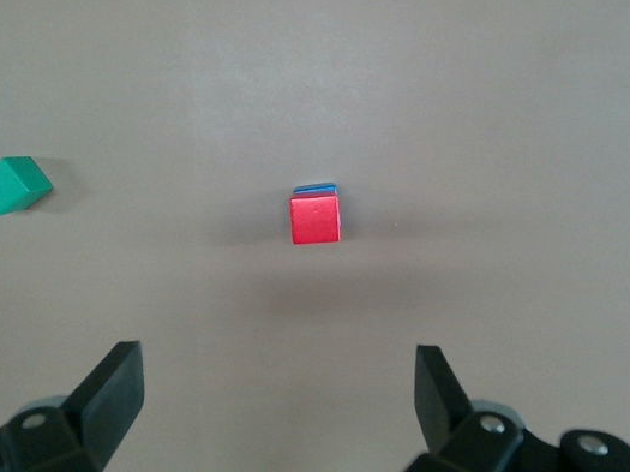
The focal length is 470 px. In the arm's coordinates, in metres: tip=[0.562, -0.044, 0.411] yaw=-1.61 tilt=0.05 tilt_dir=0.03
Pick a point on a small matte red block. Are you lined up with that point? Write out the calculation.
Small matte red block: pixel (315, 213)
Where the gripper would land: (301, 223)
Offset right in the image ≈ 0.014 m
Offset up in the image ≈ 0.012 m
Image right, in the arm's axes = (cos(yaw), sin(yaw)) = (cos(-1.61), sin(-1.61)) = (-0.039, -0.999)
Image up, in the arm's axes = (-sin(yaw), cos(yaw)) = (0.999, -0.039)
Move = offset right × image right + offset up × image up = 0.014 × (-0.039, -0.999) + 0.012 × (0.999, -0.039) = (0.011, -0.014) m
New position = tip + move = (0.562, -0.044) + (0.011, -0.014) = (0.573, -0.058) m
Length of the move = √(0.011² + (-0.014)²) = 0.018 m
Lined up (within 0.02 m)? 0.018 < 0.02, so yes
